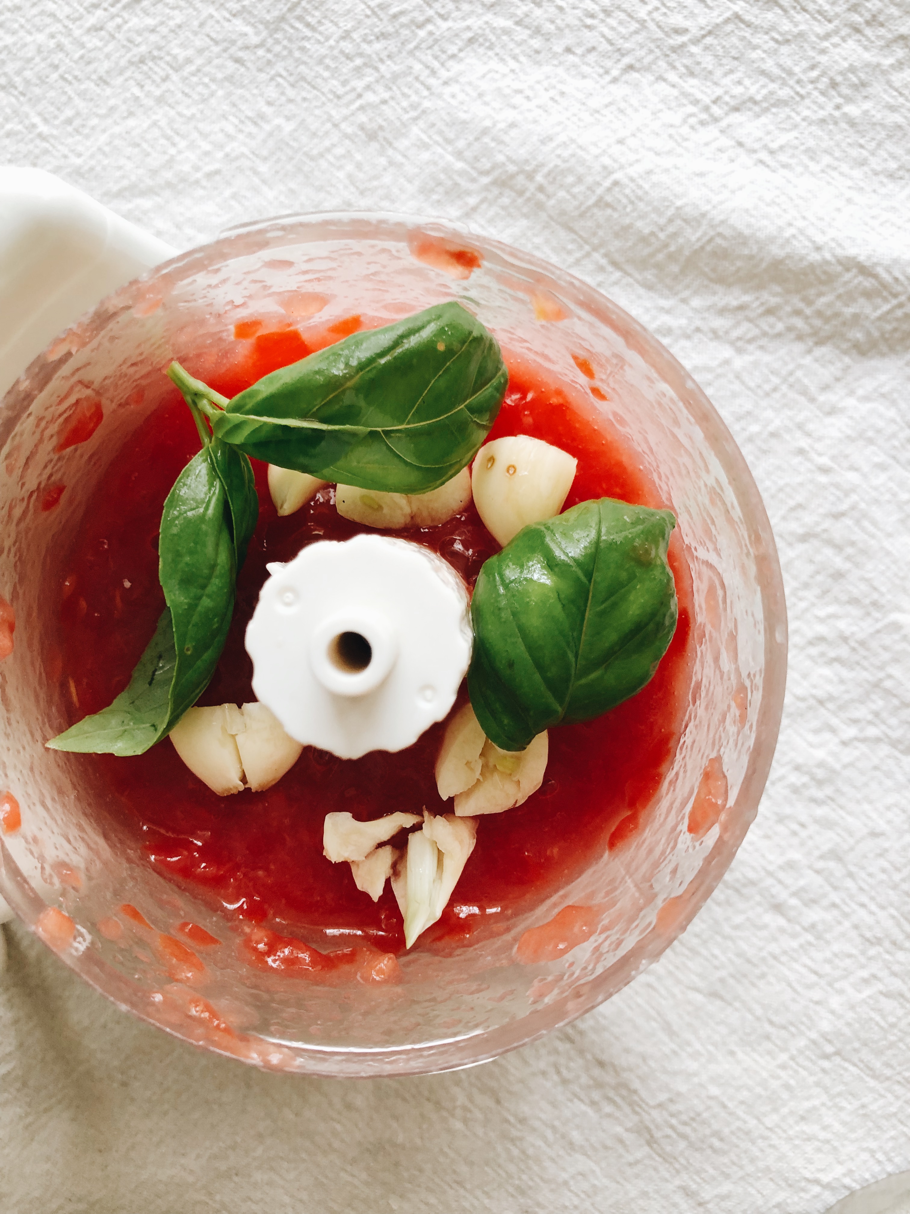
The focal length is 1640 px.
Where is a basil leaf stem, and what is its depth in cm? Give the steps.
Pixel: (372, 404)
Edges: (212, 431), (506, 383)
Apparent size = √((506 - 212)² + (431 - 383)²) = 298 px
True size ≈ 4.6 cm
Distance from the camera = focal length × true size / apparent size = 1640 × 4.6 / 298 = 25.3 cm
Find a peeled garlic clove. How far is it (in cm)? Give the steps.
Pixel: (404, 504)
Edges: (337, 510), (470, 499)
Apparent size = √((470 - 337)² + (510 - 499)²) = 133 px
True size ≈ 2.3 cm
Distance from the camera = focal length × true size / apparent size = 1640 × 2.3 / 133 = 28.4 cm
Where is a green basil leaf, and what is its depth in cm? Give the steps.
Pixel: (191, 605)
Edges: (125, 753), (239, 454)
Apparent size = √((239 - 125)² + (753 - 454)²) = 320 px
True size ≈ 5.0 cm
Distance from the camera = focal length × true size / apparent size = 1640 × 5.0 / 320 = 25.6 cm
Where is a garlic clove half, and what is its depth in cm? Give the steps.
Pixel: (234, 747)
Edges: (169, 735), (297, 757)
Apparent size = √((297 - 169)² + (757 - 735)²) = 130 px
True size ≈ 2.2 cm
Distance from the camera = focal length × true size / apparent size = 1640 × 2.2 / 130 = 27.8 cm
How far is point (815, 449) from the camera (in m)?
0.336
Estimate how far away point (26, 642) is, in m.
0.291
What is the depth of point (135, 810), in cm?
29.5
